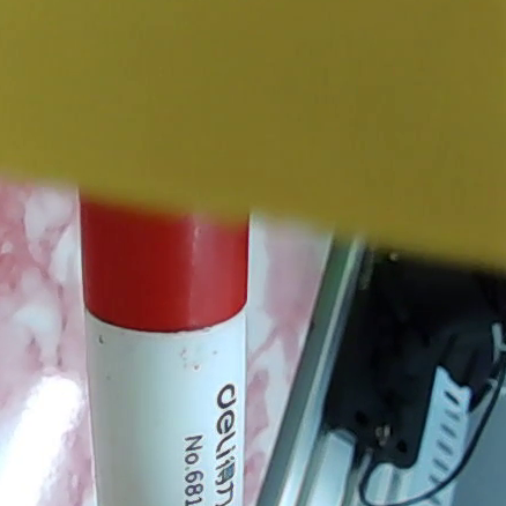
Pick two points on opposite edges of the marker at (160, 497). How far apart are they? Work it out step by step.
Physical size ≈ 1.5 cm
Endpoints: (97, 497), (242, 497)
Size in pixels = 242 − 97 = 145 px
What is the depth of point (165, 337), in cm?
6.8
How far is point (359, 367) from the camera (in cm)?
37.7
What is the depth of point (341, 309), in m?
0.40
